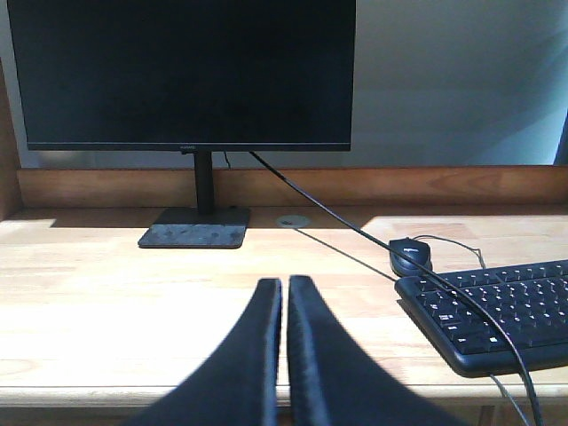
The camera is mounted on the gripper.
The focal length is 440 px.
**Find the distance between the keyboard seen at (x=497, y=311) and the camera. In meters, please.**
0.506 m

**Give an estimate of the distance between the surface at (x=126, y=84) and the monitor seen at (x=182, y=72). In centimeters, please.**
9.1 cm

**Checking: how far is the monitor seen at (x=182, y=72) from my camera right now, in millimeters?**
693 mm

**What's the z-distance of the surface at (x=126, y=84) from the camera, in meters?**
0.698 m

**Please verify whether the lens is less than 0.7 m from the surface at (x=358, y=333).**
Yes

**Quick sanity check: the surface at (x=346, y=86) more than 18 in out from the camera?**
Yes

